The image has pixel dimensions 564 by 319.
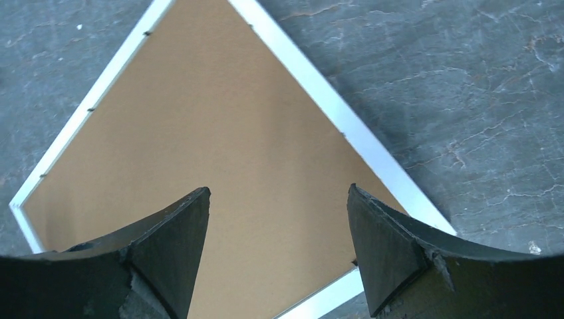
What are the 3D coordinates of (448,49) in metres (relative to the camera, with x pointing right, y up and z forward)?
(0.131, 0.087, 0.222)

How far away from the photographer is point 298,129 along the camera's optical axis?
262 millimetres

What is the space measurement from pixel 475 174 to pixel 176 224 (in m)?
0.222

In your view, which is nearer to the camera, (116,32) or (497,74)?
(497,74)

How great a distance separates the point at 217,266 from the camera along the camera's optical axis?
304 mm

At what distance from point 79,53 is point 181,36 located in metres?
0.174

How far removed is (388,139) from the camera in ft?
0.793

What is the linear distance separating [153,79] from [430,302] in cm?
33.6

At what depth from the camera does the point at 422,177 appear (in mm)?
233

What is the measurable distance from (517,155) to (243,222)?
0.235 meters

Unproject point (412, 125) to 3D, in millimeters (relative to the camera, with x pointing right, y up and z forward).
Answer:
(108, 28, 234)

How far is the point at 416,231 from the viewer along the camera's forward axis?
0.087 m

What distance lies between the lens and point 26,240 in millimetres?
438

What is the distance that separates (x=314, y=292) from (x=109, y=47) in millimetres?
373

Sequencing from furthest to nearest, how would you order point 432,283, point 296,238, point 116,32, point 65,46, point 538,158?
1. point 65,46
2. point 116,32
3. point 296,238
4. point 538,158
5. point 432,283

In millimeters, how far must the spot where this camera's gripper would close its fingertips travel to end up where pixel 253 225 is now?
147

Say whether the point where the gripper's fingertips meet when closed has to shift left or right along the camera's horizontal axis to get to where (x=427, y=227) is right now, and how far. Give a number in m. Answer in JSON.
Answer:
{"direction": "right", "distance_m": 0.049}

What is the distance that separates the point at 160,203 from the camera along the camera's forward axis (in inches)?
12.86

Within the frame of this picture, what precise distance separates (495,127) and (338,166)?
0.395 ft

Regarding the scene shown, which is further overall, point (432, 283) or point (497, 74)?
point (497, 74)

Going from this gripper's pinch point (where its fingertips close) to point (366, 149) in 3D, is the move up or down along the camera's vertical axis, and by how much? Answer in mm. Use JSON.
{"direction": "up", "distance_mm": 26}

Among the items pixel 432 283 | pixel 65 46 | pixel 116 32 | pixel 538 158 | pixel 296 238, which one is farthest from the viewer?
pixel 65 46

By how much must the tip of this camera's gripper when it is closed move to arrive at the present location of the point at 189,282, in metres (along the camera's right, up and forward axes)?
(-0.036, -0.033, -0.032)

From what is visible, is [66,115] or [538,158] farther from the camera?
[66,115]

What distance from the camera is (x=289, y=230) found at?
0.274 metres

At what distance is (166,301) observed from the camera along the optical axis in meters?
0.093

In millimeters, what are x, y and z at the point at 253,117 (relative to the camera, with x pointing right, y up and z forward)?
(-26, 42, 278)
